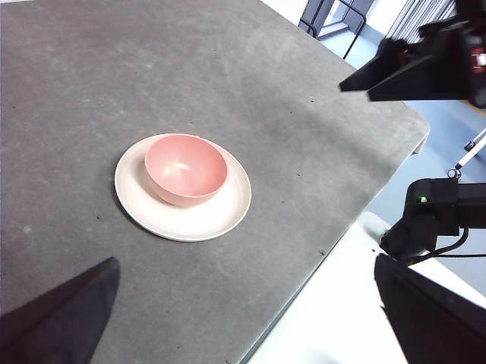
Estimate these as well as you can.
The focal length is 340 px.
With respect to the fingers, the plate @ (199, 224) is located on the left.
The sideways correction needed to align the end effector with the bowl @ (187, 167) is ninety-nine millimetres left.
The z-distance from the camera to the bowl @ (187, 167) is five hundred forty-seven millimetres.
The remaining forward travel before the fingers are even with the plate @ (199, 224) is three hundred forty-one millimetres.
